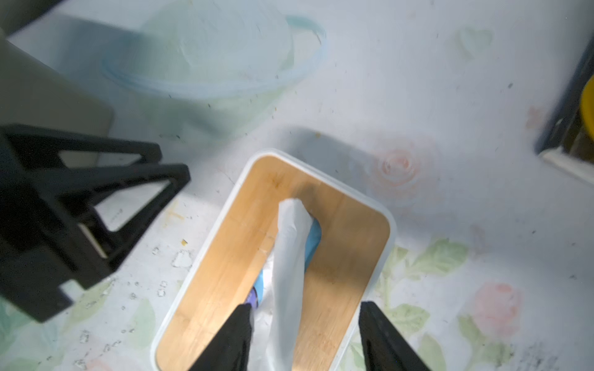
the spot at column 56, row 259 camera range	10 cm.
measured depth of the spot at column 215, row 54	26 cm.
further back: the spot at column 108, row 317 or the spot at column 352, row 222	The spot at column 108, row 317.
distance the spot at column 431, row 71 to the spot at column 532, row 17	13 cm.
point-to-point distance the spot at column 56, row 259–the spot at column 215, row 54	24 cm.
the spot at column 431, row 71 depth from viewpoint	23 cm.
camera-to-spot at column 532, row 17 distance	23 cm.
